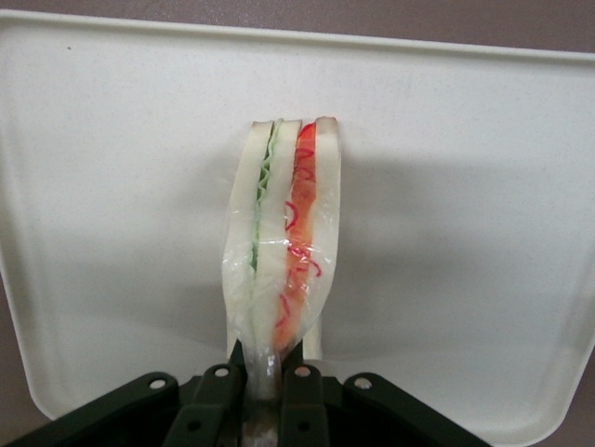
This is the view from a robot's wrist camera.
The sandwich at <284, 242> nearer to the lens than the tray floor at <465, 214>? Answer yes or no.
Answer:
yes
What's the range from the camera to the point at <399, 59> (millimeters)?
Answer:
187mm
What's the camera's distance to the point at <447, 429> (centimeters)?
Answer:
9.0cm
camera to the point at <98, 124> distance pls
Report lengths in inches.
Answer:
7.8in
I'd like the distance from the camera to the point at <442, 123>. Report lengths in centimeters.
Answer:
19.8cm
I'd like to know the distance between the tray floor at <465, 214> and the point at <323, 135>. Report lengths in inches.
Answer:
4.0in
